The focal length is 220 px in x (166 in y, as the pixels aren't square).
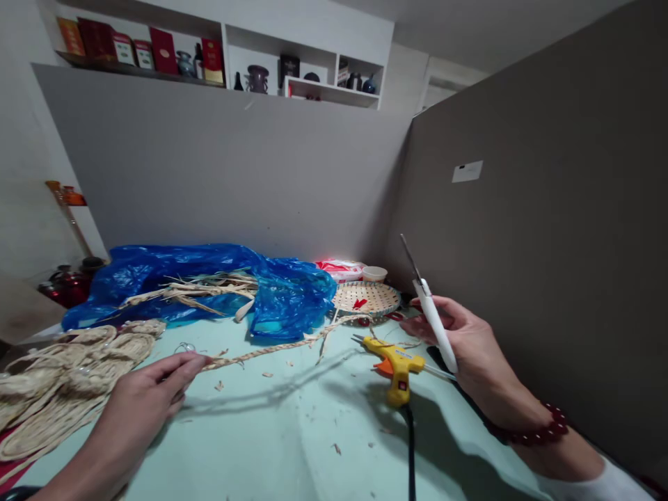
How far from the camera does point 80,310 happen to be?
38.8 centimetres

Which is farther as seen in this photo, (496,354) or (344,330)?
(344,330)

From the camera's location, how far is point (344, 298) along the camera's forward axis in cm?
56.2

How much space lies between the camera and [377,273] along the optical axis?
596 mm

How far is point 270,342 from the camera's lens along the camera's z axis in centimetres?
37.5

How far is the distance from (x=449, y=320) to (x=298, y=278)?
0.38 meters

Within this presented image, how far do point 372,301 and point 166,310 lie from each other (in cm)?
45.7

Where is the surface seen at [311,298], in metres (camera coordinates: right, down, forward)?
(-0.048, 0.137, 0.462)

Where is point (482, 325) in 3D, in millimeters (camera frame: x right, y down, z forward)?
(162, 110, 244)

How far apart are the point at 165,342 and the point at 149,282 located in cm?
19.7

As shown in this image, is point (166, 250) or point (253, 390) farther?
point (166, 250)

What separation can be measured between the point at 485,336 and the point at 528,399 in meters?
0.07

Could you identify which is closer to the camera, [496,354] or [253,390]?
[496,354]

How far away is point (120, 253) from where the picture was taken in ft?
1.51

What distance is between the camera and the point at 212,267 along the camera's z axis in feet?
1.82

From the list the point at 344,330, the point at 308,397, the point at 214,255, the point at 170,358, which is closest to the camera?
the point at 170,358

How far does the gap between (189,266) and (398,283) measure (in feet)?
1.88

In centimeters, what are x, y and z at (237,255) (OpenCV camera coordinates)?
(-23.4, 1.5, 51.3)

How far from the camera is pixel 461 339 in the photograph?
0.22 metres

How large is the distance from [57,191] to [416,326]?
2.17 m

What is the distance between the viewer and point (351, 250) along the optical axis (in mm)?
686

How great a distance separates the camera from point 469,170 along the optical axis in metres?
0.41

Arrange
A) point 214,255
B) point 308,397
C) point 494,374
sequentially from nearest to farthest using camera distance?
point 494,374 → point 308,397 → point 214,255
